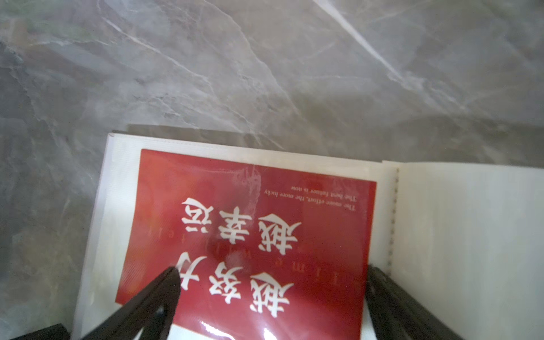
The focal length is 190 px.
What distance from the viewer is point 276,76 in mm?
123

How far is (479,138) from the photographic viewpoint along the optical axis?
97 mm

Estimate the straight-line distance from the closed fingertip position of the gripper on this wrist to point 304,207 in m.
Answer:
0.037

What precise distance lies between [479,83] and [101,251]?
251mm

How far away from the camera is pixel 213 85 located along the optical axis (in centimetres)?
13.1

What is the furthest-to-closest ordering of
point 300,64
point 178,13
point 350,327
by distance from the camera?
1. point 178,13
2. point 300,64
3. point 350,327

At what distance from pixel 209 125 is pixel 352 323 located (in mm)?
133

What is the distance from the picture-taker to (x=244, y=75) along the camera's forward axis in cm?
12.7

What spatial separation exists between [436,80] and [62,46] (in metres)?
0.284

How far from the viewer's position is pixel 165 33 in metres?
0.144

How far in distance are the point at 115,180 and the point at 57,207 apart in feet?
0.192

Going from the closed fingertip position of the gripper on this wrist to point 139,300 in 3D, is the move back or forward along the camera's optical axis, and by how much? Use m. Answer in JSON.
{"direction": "back", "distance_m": 0.025}

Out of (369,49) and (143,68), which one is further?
(143,68)

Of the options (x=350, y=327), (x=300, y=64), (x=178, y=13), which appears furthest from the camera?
(x=178, y=13)

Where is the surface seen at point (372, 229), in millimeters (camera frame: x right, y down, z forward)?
(54, 30, 101)

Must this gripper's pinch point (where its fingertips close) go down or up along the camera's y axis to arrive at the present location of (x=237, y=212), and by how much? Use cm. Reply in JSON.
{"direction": "up", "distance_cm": 2.7}

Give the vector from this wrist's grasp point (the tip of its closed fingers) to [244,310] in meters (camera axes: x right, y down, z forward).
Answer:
(-0.015, 0.023, 0.010)

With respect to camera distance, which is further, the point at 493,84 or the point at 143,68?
the point at 143,68

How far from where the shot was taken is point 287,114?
0.389ft

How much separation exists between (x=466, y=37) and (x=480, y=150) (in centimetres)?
5.8

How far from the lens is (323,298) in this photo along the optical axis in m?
0.098

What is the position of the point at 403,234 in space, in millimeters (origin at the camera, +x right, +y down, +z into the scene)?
(67, 31, 96)

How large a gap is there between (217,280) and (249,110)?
98 millimetres

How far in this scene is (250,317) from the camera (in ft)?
0.343

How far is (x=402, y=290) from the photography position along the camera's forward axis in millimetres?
76

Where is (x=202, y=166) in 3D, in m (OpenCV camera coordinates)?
(-0.043, -0.002, 0.121)

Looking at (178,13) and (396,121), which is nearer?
(396,121)
